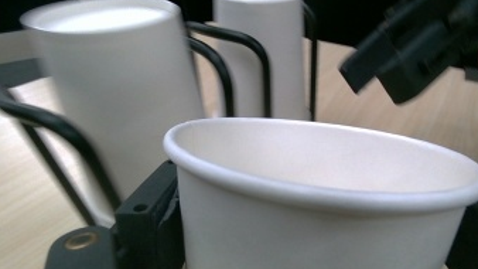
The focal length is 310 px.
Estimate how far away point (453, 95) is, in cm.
38.6
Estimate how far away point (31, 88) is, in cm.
40.5
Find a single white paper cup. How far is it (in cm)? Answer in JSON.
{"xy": [316, 215], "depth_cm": 5.0}
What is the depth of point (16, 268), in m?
0.20
